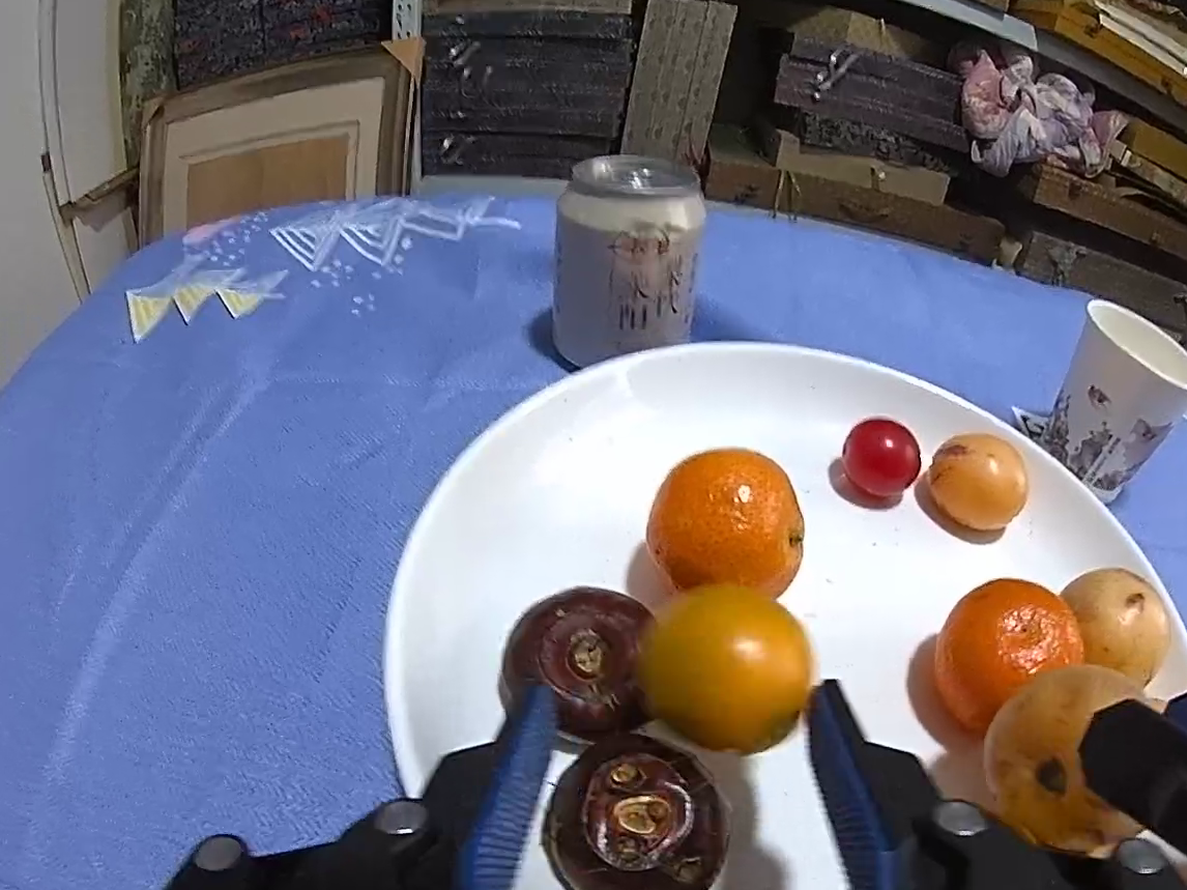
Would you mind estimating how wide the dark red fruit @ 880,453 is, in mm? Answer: 30 mm
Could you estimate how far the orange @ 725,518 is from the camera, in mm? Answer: 163 mm
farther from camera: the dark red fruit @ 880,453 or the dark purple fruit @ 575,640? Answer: the dark red fruit
